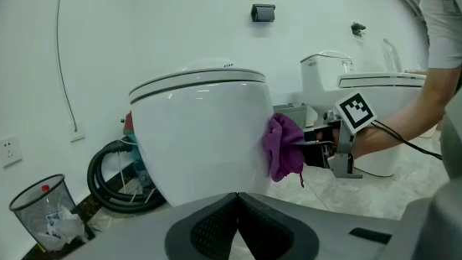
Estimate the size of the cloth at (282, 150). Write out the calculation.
True span: about 13.8 cm
Endpoints: (281, 113), (284, 177)
Span in the image = sqrt((284 - 281)^2 + (177 - 113)^2) = 64 px
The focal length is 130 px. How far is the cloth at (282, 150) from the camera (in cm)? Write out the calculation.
Distance = focal length * true span / span in the image = 130 * 13.8 / 64 = 28.0 cm
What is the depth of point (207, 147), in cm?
19.3
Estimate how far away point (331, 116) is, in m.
0.22
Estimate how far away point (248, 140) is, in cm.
21.8
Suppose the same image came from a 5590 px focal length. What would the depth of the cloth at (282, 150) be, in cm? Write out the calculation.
Distance = focal length * true span / span in the image = 5590 * 13.8 / 64 = 1205.3 cm
